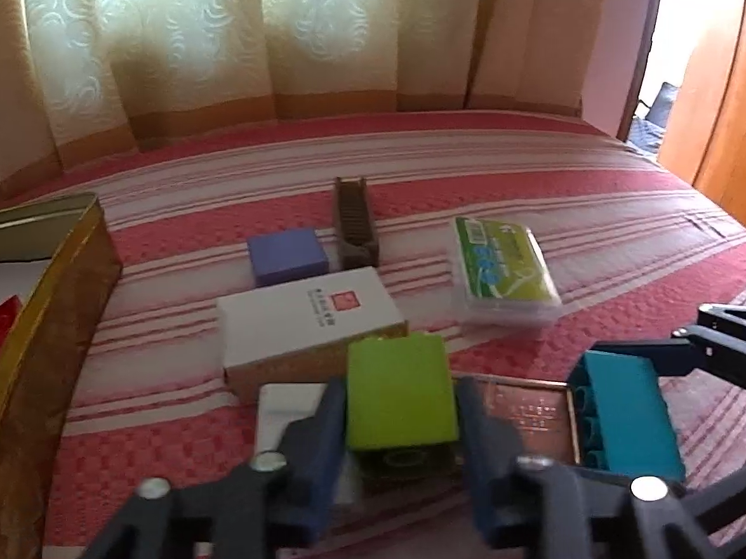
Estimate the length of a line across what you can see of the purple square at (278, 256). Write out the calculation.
True size ≈ 3.9 cm
Edges: (251, 262), (322, 248)
Apparent size = √((322 − 251)² + (262 − 248)²) = 72 px
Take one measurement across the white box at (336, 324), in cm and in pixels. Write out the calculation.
True size ≈ 7.6 cm
Edges: (223, 353), (398, 309)
Apparent size = √((398 − 223)² + (353 − 309)²) = 180 px
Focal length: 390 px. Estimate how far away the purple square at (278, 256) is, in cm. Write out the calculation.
Distance = focal length × true size ÷ apparent size = 390 × 3.9 ÷ 72 = 21.1 cm
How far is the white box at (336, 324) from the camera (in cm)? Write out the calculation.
Distance = focal length × true size ÷ apparent size = 390 × 7.6 ÷ 180 = 16.5 cm
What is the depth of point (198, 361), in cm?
16.5
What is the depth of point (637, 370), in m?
0.142
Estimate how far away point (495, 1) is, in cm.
38.1
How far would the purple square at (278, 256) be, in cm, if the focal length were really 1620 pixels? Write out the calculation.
Distance = focal length × true size ÷ apparent size = 1620 × 3.9 ÷ 72 = 87.8 cm
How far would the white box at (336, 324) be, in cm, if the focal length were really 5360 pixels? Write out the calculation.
Distance = focal length × true size ÷ apparent size = 5360 × 7.6 ÷ 180 = 226.3 cm
